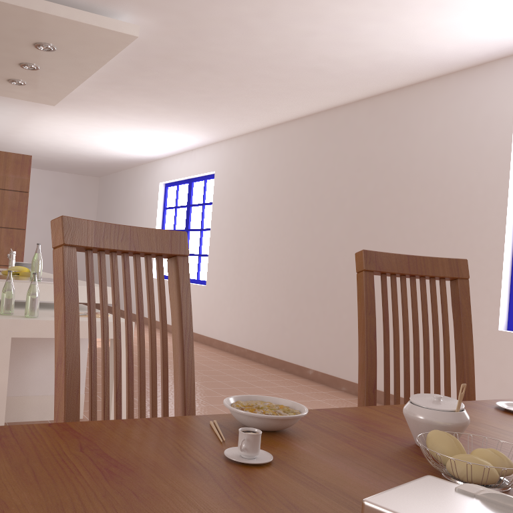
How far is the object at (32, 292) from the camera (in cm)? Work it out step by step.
Edges: (34, 272), (31, 317)
Physical size: about 23.6 cm
Apparent size = sqrt((34 - 31)^2 + (317 - 272)^2) = 45 px
Focal length: about 590 px
Depth = focal length * physical size / apparent size = 590 * 23.6 / 45 = 309.4 cm
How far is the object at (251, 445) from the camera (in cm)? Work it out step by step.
Edges: (225, 455), (272, 455)
Physical size: about 6.3 cm
Apparent size = 272 - 225 = 47 px
Depth = focal length * physical size / apparent size = 590 * 6.3 / 47 = 79.1 cm
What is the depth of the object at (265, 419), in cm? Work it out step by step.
Edges: (224, 404), (307, 411)
Physical size: about 13.5 cm
Apparent size = sqrt((307 - 224)^2 + (411 - 404)^2) = 83 px
Depth = focal length * physical size / apparent size = 590 * 13.5 / 83 = 96.0 cm
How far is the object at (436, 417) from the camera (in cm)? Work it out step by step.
Edges: (404, 417), (469, 417)
Physical size: about 10.0 cm
Apparent size = 469 - 404 = 65 px
Depth = focal length * physical size / apparent size = 590 * 10.0 / 65 = 90.8 cm
